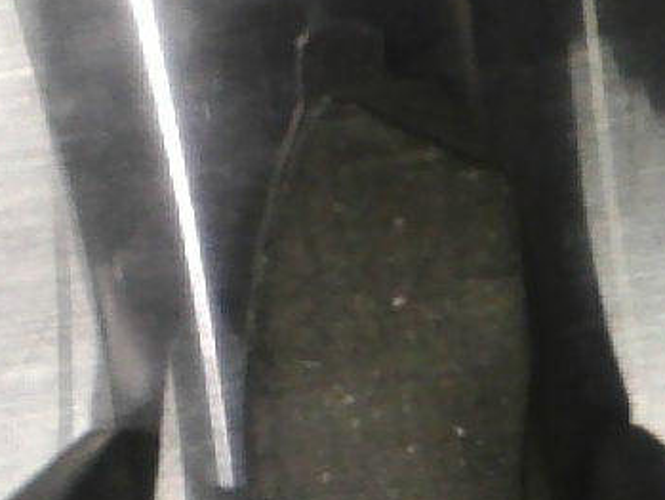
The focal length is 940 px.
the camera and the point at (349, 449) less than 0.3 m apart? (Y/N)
Y
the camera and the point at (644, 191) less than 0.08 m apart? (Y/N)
N
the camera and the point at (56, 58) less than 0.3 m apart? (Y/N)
Y
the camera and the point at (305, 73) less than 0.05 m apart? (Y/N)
N
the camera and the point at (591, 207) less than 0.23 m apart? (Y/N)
Y
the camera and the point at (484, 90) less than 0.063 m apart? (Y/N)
N
